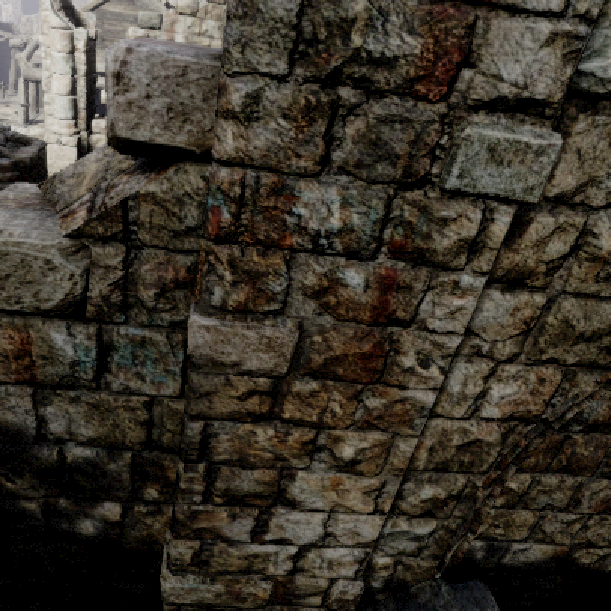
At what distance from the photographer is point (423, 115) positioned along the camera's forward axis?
1843 mm

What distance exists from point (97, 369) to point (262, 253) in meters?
1.29

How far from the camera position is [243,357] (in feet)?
7.48

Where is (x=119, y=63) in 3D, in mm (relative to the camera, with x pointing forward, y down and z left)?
(1810, -980, 753)

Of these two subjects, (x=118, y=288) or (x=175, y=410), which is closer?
(x=118, y=288)

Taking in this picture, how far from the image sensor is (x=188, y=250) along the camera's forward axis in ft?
7.67

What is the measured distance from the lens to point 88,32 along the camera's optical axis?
43.1ft

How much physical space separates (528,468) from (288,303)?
2834mm

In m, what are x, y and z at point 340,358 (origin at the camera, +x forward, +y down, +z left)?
(2.40, 0.25, -0.16)

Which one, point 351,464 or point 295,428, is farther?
point 351,464

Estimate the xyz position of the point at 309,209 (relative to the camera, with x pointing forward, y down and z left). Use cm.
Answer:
(197, -39, -1)

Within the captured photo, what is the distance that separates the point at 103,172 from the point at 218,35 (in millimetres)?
13824

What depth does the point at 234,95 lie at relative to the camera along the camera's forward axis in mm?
1681

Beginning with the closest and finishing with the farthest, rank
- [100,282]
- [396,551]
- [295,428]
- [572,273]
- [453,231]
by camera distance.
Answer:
[453,231]
[100,282]
[295,428]
[572,273]
[396,551]

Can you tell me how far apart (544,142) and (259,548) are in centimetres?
271

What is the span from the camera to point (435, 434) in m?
3.29

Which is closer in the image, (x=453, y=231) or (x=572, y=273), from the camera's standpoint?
(x=453, y=231)

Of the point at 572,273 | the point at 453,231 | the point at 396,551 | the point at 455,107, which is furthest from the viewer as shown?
the point at 396,551

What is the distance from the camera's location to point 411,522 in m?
3.75

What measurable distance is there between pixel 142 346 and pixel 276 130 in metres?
1.45

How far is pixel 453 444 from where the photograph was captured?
3.36 meters

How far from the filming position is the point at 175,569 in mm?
3101

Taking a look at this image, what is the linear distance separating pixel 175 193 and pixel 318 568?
2575mm
